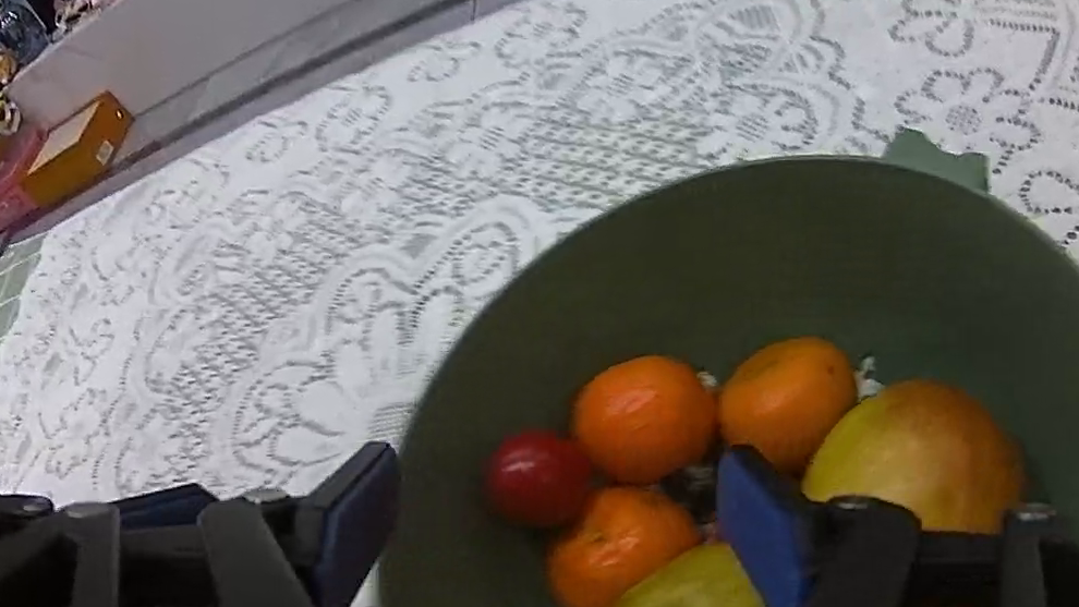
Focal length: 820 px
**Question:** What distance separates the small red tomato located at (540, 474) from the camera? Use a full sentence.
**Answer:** From the viewpoint of this photo, the small red tomato located at (540, 474) is 23.0 centimetres away.

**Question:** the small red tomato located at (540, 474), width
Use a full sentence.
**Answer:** The small red tomato located at (540, 474) is approximately 3.1 centimetres in width.

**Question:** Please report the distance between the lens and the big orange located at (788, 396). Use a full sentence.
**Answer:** The depth of the big orange located at (788, 396) is 23.3 centimetres.

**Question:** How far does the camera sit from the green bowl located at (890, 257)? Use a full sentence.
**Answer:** The range from the camera to the green bowl located at (890, 257) is 23.0 centimetres.

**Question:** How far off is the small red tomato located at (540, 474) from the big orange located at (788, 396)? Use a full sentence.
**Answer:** The straight-line distance between the big orange located at (788, 396) and the small red tomato located at (540, 474) is 7.6 centimetres.

